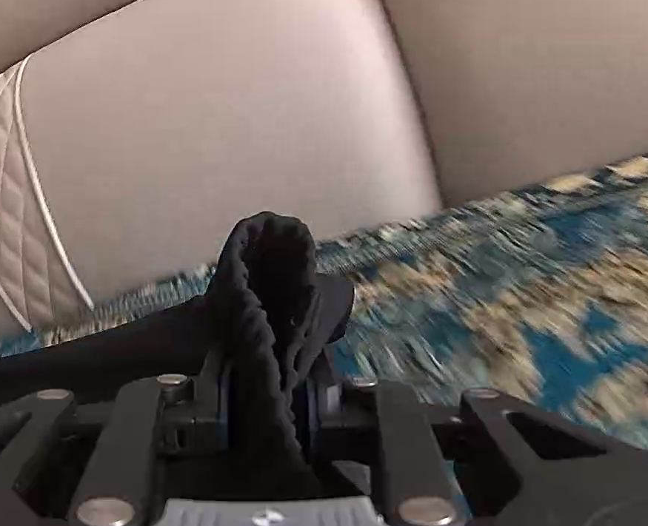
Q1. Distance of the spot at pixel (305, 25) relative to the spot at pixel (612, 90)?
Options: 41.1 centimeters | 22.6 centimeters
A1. 22.6 centimeters

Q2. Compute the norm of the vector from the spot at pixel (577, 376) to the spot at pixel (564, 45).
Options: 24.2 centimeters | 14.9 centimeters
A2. 24.2 centimeters

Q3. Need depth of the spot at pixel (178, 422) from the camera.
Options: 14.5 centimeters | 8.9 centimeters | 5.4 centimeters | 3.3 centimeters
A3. 8.9 centimeters

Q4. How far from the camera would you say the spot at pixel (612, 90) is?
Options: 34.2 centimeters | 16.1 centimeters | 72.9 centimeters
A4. 34.2 centimeters

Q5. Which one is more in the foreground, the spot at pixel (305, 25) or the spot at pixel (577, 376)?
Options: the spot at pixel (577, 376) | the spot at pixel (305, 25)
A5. the spot at pixel (577, 376)

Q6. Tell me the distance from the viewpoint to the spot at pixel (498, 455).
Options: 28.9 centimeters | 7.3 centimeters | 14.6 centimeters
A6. 7.3 centimeters

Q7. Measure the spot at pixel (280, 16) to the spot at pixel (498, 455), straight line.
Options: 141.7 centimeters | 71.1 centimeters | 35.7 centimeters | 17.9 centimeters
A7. 35.7 centimeters

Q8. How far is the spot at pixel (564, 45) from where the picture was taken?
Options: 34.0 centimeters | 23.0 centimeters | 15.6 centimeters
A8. 34.0 centimeters

